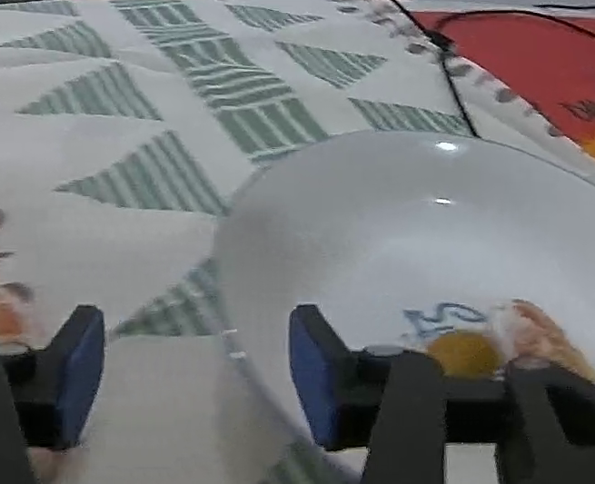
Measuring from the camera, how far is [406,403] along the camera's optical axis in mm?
91

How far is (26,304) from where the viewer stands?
0.237m

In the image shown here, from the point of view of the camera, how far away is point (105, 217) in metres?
0.284

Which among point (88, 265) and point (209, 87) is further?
point (209, 87)

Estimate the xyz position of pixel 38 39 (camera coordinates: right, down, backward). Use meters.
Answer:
(-0.169, -0.132, -0.407)

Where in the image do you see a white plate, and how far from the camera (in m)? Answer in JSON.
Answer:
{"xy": [461, 226], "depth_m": 0.306}

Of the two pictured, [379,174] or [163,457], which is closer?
[163,457]

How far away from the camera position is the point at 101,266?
260 millimetres

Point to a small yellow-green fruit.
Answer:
(461,354)

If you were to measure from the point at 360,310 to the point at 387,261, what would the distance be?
0.032 m

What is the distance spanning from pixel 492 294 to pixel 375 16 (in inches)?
12.61

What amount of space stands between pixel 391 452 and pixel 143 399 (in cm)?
15.6

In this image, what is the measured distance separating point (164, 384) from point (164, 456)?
0.095 feet

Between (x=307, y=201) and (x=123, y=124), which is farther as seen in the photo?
(x=123, y=124)

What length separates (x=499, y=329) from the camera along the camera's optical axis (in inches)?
9.78

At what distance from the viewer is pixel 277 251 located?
0.254 metres

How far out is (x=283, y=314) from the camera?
0.766ft

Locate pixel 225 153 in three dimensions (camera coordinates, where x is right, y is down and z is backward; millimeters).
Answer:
(-36, -45, -340)

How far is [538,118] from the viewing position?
0.405 m
